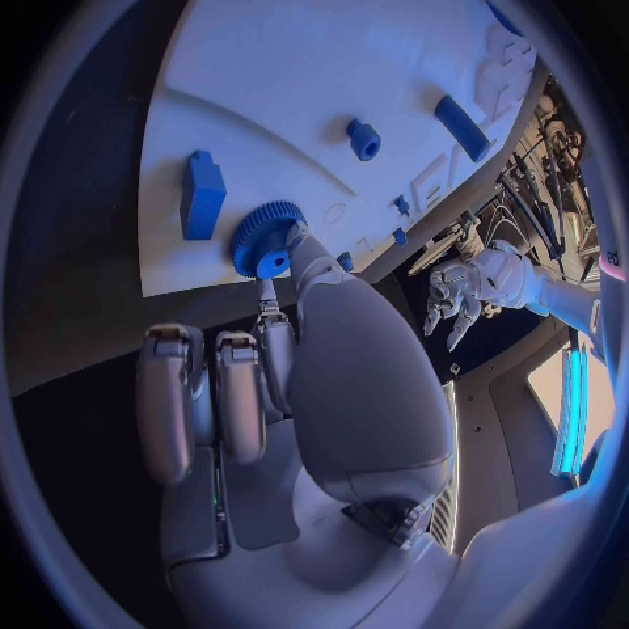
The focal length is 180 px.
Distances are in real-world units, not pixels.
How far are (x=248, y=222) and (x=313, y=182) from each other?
49 mm

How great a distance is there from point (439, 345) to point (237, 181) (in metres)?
3.200

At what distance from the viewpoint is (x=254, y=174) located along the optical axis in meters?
0.083

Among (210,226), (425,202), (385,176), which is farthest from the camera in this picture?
(425,202)

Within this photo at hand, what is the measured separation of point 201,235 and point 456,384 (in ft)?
11.063

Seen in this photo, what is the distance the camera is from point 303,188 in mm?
108

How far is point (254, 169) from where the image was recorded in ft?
0.262

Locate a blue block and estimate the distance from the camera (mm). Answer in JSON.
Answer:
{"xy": [202, 193], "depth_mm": 49}

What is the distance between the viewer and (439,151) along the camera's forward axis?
0.124 m

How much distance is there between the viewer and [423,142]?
105 mm

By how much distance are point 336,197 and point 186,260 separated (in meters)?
0.122

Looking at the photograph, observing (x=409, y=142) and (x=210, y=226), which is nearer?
(x=210, y=226)

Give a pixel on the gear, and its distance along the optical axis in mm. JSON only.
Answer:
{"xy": [266, 237], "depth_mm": 112}

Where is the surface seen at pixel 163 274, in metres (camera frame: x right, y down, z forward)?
(-0.108, -0.023, 0.103)

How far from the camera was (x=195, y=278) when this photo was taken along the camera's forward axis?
0.424 ft

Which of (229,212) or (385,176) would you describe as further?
(385,176)

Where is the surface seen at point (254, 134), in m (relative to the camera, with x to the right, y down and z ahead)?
(-0.025, -0.067, 0.064)

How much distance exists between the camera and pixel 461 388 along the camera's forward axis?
2020 mm

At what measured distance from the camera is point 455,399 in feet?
6.523
